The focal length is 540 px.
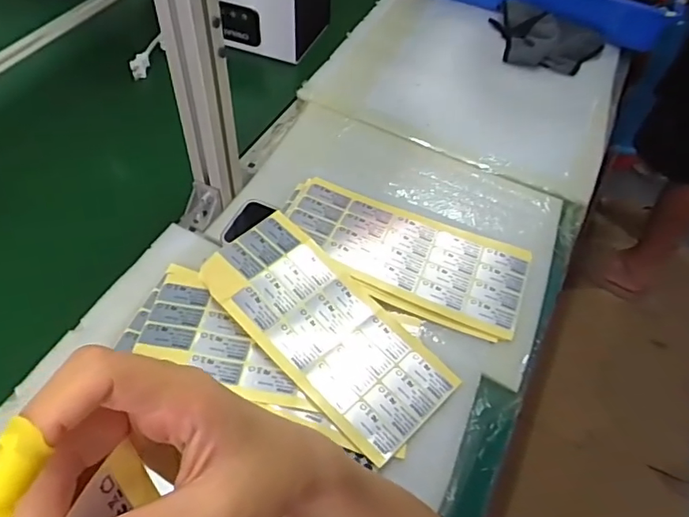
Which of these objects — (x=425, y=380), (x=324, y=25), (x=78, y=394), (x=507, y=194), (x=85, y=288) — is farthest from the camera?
(x=324, y=25)

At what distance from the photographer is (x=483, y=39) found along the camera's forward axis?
940mm

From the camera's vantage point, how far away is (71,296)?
596mm

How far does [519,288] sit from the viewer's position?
0.602 meters

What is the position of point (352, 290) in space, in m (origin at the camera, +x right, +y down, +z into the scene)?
(0.008, 0.034, 0.576)

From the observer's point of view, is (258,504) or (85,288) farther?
(85,288)

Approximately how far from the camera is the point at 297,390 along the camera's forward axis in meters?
0.512

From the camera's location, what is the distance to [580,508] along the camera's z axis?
1342 mm

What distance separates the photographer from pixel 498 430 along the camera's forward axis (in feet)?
1.690

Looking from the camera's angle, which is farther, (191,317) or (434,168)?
(434,168)

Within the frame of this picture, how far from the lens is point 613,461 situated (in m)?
1.261

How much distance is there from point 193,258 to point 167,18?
9.65 inches

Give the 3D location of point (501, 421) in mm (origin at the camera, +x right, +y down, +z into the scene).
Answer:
(152, 158, 519)

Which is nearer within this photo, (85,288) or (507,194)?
(85,288)

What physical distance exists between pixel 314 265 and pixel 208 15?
26.4 cm

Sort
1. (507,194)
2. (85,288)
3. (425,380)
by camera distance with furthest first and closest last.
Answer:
1. (507,194)
2. (85,288)
3. (425,380)

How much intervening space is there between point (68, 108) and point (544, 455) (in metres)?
1.317

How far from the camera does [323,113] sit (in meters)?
0.757

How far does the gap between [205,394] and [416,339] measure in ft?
1.259

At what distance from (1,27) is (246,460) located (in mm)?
1221

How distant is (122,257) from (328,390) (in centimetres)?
28.1

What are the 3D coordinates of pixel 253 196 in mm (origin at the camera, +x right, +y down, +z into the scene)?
(-113, -77, 664)

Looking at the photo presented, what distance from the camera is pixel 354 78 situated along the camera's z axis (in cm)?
79.4
